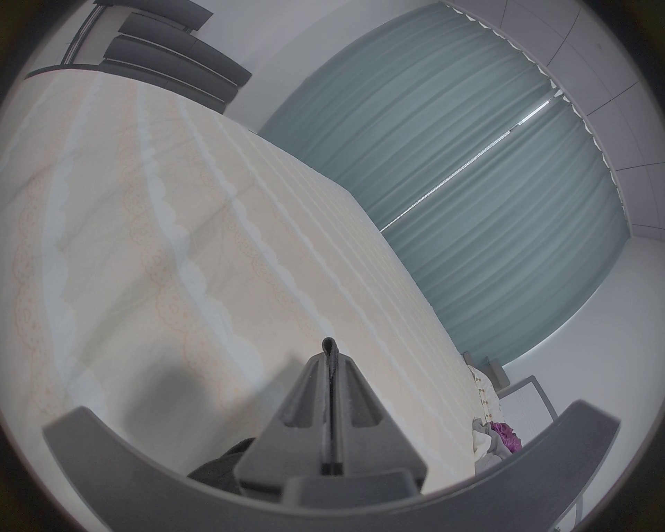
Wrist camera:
Input: How far into the scene is the surface at [304, 220], counting from the camera?
Output: 27 centimeters
Input: Taking the surface at [287, 244] as the closer one, how much farther is the surface at [348, 108]?
Output: 104 centimeters
Input: Depth estimate for the surface at [181, 286], please.
Output: 8 centimeters
Input: What's the extra depth of the surface at [342, 234] beyond the surface at [303, 334]?
Output: 24 centimeters
